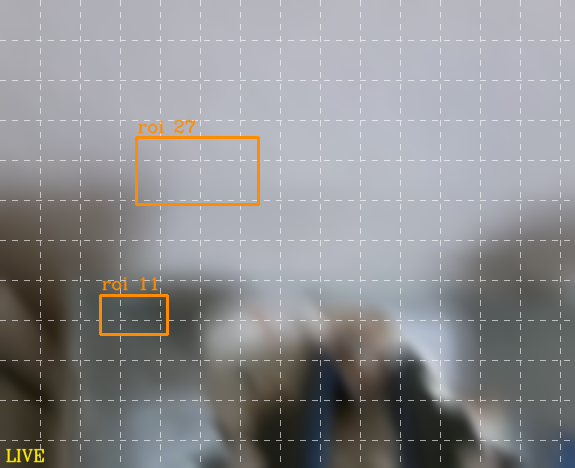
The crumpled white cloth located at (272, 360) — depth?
around 13.8 centimetres

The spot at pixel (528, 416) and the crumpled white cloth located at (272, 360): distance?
around 25.4 centimetres

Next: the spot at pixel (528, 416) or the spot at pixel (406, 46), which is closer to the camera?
the spot at pixel (406, 46)

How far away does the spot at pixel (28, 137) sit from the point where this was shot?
around 19.2 centimetres

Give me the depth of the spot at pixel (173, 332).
around 30.2 centimetres

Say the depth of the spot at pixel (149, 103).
around 18.1 centimetres

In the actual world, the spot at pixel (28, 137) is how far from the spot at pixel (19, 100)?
around 2.0 centimetres

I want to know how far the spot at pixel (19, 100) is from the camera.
around 17.6 centimetres

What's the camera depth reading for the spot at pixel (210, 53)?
around 16.4 centimetres

